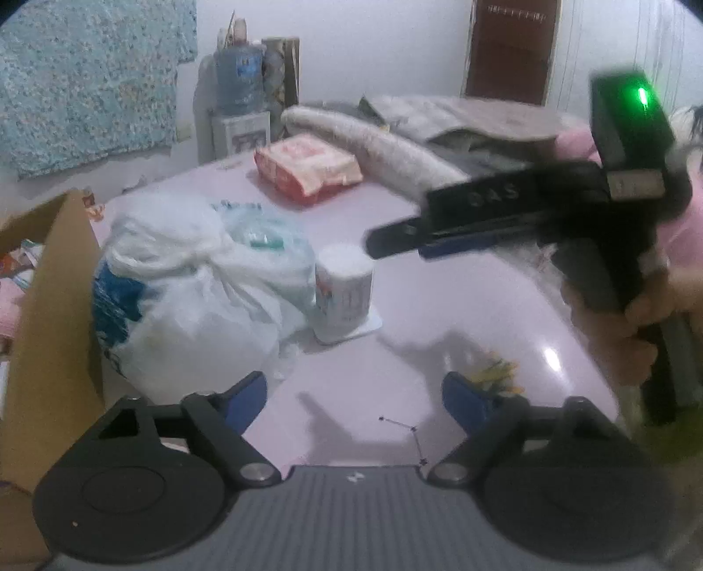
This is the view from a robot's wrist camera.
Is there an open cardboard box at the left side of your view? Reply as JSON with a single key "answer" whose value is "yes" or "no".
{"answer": "yes"}
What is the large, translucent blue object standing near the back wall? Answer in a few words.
A water jug
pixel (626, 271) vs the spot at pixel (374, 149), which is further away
The spot at pixel (374, 149)
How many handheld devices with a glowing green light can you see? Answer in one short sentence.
There is one handheld device with a glowing green light.
